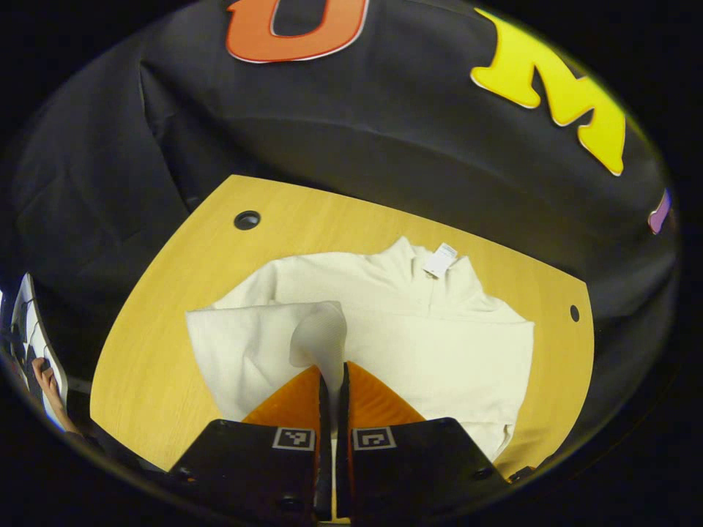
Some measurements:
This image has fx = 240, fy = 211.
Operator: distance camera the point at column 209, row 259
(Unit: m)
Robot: Looks like 0.361 m.
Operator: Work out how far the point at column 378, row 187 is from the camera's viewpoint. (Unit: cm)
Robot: That's 40.5 cm.
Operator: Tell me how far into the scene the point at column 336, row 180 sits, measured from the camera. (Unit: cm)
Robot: Roughly 42.0 cm from the viewpoint.
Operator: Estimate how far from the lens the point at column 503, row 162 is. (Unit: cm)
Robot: About 27.5 cm from the camera.
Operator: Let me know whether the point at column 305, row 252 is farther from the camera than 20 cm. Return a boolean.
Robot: True
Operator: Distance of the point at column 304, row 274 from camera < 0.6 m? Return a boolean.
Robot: True
